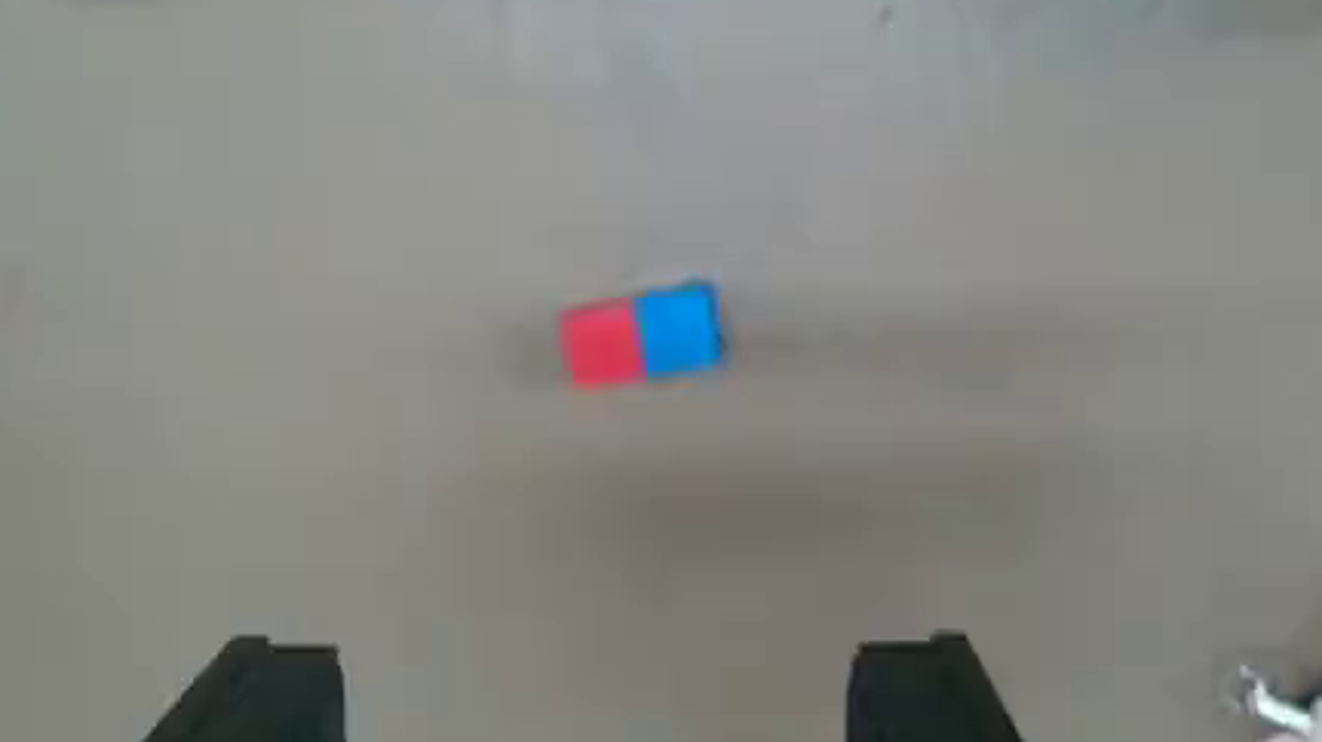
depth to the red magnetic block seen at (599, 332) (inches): 22.0
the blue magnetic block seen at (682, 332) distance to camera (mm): 555
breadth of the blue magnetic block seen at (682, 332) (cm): 3.6
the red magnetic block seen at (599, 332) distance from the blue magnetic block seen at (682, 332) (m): 0.039
